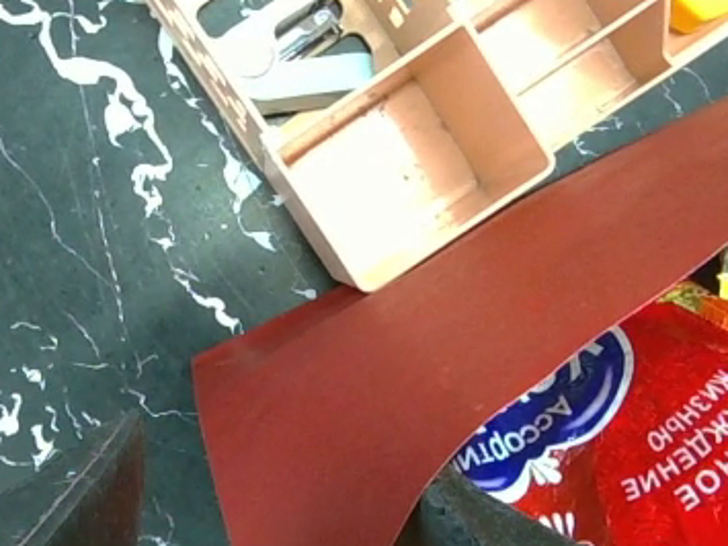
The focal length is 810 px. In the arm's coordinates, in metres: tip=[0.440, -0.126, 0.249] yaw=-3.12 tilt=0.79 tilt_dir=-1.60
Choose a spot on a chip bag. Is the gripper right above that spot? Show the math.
Chip bag: at (716, 448)
Where the gripper would land: (240, 340)
Offset right in the image ~ 0.147 m
Offset up in the image ~ -0.025 m
Image right, in the arm's axes = (cos(yaw), sin(yaw)) = (cos(-3.12), sin(-3.12)) = (-1.000, -0.022)
Image up, in the arm's axes = (-sin(yaw), cos(yaw)) = (0.022, -1.000)
Move = offset right * image right + offset up * image up = 0.147 * (-1.000, -0.022) + (-0.025) * (0.022, -1.000) = (-0.148, 0.022) m
Goal = tip + move = (0.440, -0.126) + (-0.148, 0.022) = (0.292, -0.104) m
Length of the move = sqrt((-0.148)**2 + 0.022**2) = 0.150 m
Lined up (within 0.02 m)? 0.150 >= 0.02, so no
